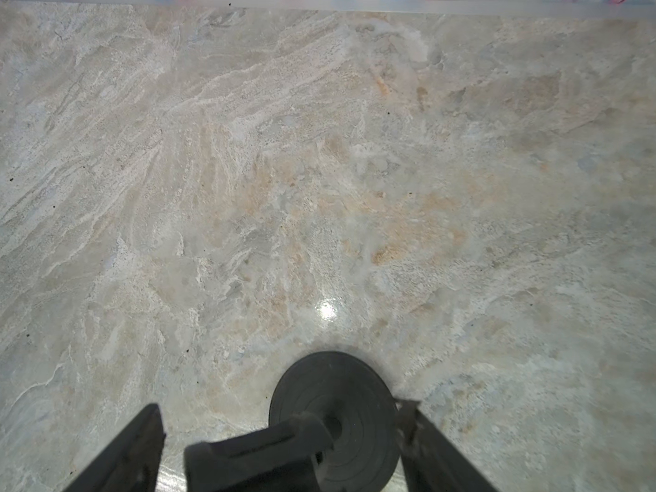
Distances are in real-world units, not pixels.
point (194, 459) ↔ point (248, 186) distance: 29.5 cm
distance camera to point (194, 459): 9.1 cm
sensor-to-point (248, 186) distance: 35.3 cm
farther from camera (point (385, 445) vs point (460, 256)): point (460, 256)
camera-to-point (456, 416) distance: 28.9 cm
